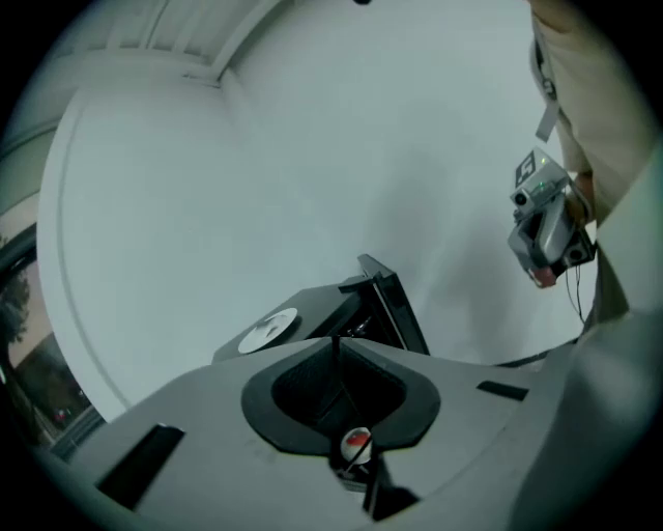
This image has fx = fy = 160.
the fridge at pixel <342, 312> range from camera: 28 centimetres.
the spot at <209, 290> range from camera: 42 centimetres.
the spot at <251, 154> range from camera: 67 centimetres.
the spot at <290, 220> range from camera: 72 centimetres.
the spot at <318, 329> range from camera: 24 centimetres.
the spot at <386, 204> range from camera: 55 centimetres.
